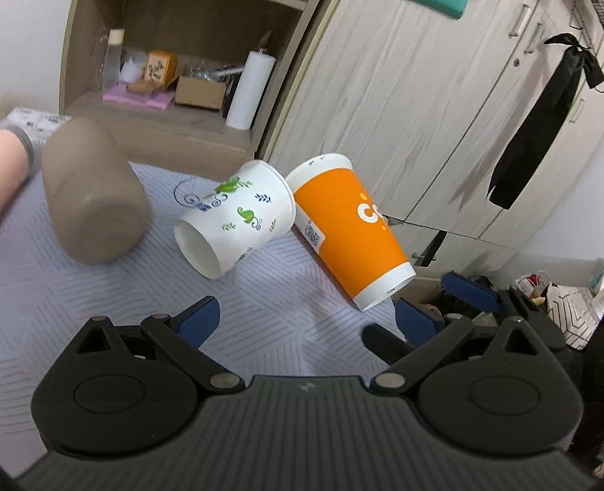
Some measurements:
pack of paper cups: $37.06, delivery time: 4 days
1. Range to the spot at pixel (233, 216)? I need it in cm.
18.6 cm.
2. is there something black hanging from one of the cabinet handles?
yes, a black strip of fabric is tied to a cabinet handle.
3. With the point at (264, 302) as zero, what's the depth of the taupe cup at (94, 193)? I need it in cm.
-8.2 cm.
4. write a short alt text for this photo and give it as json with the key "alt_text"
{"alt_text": "a robot gripper in front of several cups on a patterned surface, with wooden cabinets in the background"}
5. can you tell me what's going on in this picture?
a black gripper is reaching toward a few cups lying on a pale patterned surface, with an open shelf and light wood cabinets behind them.
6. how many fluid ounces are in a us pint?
there are 16 us fluid ounces in a us pint.
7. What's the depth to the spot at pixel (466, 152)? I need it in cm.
57.4 cm.
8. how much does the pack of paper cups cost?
$37.06
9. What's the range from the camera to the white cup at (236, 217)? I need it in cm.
18.7 cm.
